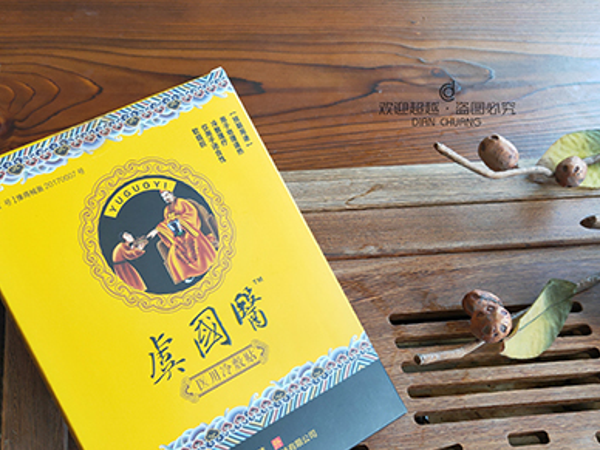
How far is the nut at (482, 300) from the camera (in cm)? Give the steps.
Edge pixels: (462, 307), (497, 296)
True size ≈ 1.9 cm
Apparent size = √((497 − 462)² + (307 − 296)²) = 37 px
Focal length ≈ 610 px
Distance from the camera = focal length × true size / apparent size = 610 × 1.9 / 37 = 31.3 cm
